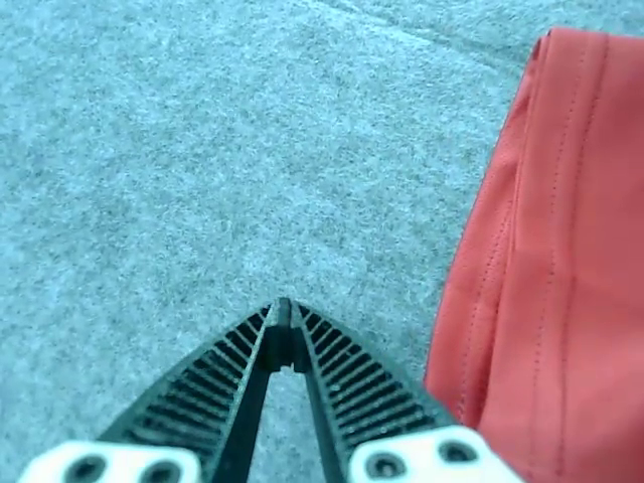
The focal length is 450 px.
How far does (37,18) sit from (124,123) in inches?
3.99

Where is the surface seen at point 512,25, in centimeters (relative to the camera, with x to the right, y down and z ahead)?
(7.5, -8.4, 17.8)

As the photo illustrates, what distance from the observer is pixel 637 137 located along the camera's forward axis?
0.14 metres

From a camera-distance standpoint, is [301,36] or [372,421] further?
[301,36]

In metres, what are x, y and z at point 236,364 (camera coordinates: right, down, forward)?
(-0.018, 0.027, 0.101)

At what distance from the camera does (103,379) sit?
0.520ft

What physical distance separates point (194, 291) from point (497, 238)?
0.10 meters

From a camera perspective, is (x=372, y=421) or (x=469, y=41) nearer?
(x=372, y=421)

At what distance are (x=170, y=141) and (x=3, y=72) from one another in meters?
0.11

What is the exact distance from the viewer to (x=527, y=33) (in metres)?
0.17

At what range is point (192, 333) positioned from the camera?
158mm

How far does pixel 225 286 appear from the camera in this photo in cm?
16.2

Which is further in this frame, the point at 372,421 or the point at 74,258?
the point at 74,258

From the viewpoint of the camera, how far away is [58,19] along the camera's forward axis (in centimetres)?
23.6

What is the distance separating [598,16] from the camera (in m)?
0.17

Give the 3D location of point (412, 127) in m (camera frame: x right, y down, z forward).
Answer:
(0.034, -0.043, 0.171)

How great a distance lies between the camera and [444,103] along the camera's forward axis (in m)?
0.17

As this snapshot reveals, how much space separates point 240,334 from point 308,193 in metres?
0.07

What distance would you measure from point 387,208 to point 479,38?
0.08 metres

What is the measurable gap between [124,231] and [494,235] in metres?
0.14

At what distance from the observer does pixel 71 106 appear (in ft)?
0.69
